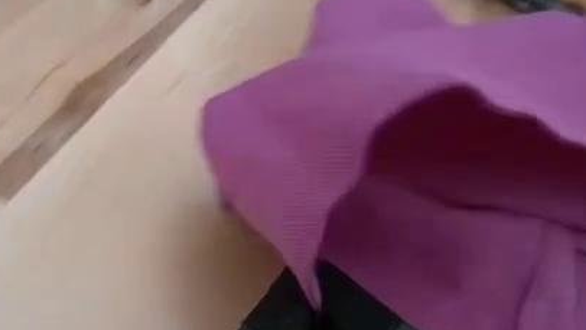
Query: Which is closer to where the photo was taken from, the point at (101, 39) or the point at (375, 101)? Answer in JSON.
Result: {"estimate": "point at (375, 101)"}
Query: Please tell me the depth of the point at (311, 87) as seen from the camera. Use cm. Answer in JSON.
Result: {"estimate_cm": 11.7}
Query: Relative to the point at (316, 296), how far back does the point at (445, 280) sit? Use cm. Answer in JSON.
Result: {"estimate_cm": 4.9}
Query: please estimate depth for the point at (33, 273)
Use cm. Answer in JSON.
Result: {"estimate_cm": 10.5}
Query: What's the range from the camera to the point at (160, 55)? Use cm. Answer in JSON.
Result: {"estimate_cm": 17.0}
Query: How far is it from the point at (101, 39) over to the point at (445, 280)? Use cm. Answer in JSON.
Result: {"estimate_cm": 13.9}
